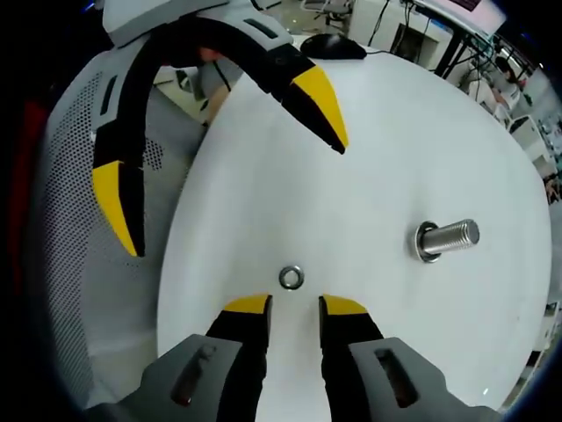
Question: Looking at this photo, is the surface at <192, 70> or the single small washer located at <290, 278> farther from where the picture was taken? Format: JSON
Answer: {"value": "surface at <192, 70>"}

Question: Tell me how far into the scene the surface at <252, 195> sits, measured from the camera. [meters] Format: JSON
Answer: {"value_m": 0.158}

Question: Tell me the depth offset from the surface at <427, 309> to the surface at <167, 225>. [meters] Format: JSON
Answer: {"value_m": 0.044}

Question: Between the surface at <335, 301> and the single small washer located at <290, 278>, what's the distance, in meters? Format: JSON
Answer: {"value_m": 0.054}

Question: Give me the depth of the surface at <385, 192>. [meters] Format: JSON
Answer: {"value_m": 0.154}

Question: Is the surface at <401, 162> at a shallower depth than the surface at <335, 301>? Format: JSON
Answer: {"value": false}

